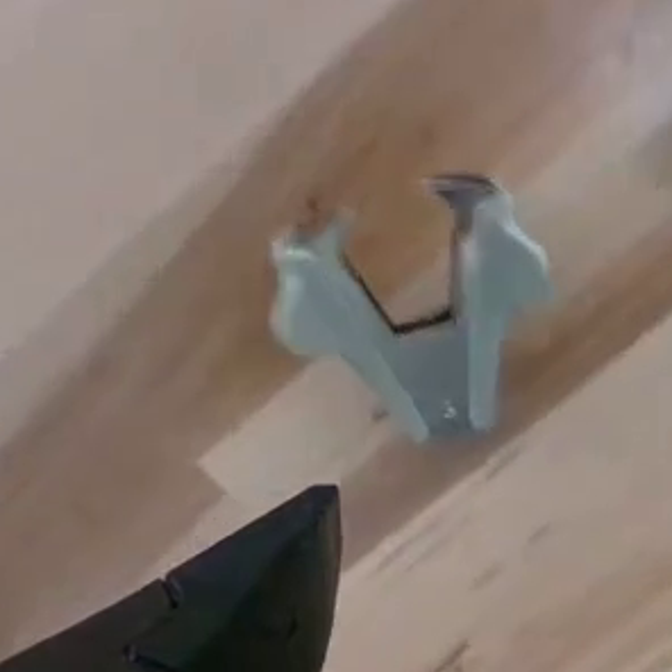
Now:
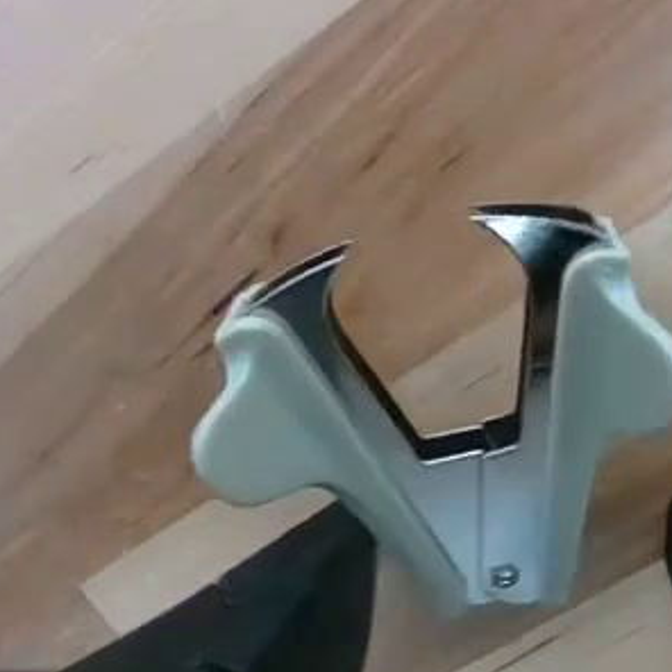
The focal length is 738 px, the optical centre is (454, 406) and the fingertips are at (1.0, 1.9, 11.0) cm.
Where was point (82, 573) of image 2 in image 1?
[199, 453]
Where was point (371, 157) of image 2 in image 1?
[368, 145]
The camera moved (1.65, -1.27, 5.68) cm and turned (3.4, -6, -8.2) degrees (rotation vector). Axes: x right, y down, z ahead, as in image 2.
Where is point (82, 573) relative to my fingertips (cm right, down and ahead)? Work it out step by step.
In image 1: (199, 453)
Lens distortion: small
Corrected for the turn = (199, 453) rotated by (-3.4, 6, 8.2) degrees = (275, 464)
Disparity in x = 275 - 82 = 193 px
Pixels from centre = 275 - 454 = -179 px
Depth = (focal length · move right - pixels from centre · move ahead) / disparity = (738 · 1.65 - (-179) · 5.68) / 193 = (1217.7 - (-1016.72)) / 193 = 2234.42 / 193 = 11.6 cm
Right of the camera = (x - centre x) · depth / focal length = (82 - 454) · 11.6 / 738 = -5.8 cm
Down from the camera = (y - centre y) · depth / focal length = (573 - 406) · 11.6 / 738 = 2.6 cm
From the fingertips = (right, down, depth) - fingertips = (-5.8, 2.6, 11.6) - (1.0, 1.9, 11.0) = (-6.8, 0.7, 0.6) cm
Is that point where the fingertips would close? no
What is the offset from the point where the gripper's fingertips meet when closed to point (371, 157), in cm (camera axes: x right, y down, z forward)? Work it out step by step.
In image 1: (368, 145)
Lens distortion: small
Corrected for the turn = (368, 145) rotated by (-3.4, 6, 8.2) degrees = (480, 190)
Disparity in x = 480 - 371 = 109 px
Pixels from centre = 480 - 454 = 26 px
Depth = (focal length · move right - pixels from centre · move ahead) / disparity = (738 · 1.65 - 26 · 5.68) / 109 = (1217.7 - 147.68) / 109 = 1070.02 / 109 = 9.8 cm
Right of the camera = (x - centre x) · depth / focal length = (371 - 454) · 9.8 / 738 = -1.1 cm
Down from the camera = (y - centre y) · depth / focal length = (157 - 406) · 9.8 / 738 = -3.3 cm
From the fingertips = (right, down, depth) - fingertips = (-1.1, -3.3, 9.8) - (1.0, 1.9, 11.0) = (-2.1, -5.2, -1.2) cm
Is that point where the fingertips would close? no
